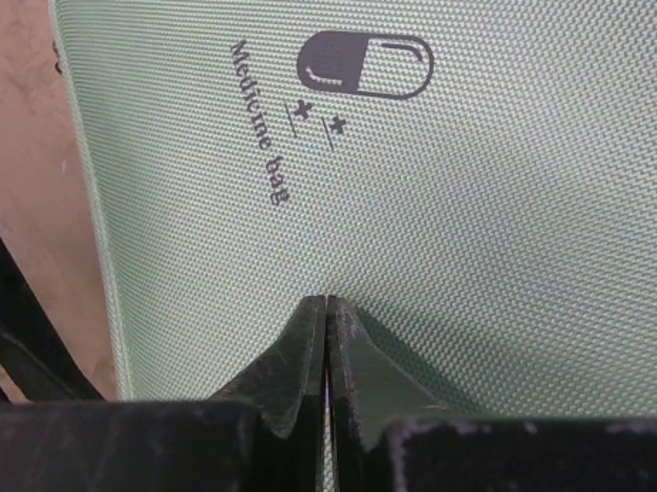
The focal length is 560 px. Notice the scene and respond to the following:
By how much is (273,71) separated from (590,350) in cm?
11.1

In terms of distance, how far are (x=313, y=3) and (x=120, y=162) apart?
8.6 centimetres

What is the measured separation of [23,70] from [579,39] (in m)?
0.38

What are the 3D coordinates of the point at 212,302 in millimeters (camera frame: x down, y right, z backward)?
(17, -35, -171)

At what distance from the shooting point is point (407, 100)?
142 mm

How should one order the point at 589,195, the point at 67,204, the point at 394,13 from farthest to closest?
the point at 67,204
the point at 394,13
the point at 589,195

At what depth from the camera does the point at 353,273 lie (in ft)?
0.48

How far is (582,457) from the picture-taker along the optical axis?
32mm

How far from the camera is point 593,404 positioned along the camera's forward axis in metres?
0.12

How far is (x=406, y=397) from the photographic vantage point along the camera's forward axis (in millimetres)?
82

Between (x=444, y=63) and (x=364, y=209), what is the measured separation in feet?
0.14

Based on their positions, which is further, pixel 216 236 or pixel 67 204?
pixel 67 204

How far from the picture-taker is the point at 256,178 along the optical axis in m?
0.16

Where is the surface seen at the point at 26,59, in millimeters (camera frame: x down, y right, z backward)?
(-128, -207, -379)

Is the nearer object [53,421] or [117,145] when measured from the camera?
[53,421]

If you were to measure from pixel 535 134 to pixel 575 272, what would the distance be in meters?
0.03

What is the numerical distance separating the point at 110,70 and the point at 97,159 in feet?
0.10

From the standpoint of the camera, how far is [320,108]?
15.3 cm

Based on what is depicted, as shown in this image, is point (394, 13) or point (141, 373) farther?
point (141, 373)

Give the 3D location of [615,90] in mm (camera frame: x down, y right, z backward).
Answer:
(-35, 64, -123)

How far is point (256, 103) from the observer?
16.3cm

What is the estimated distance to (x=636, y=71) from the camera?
0.12 m

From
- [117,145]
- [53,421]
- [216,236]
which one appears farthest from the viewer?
[117,145]
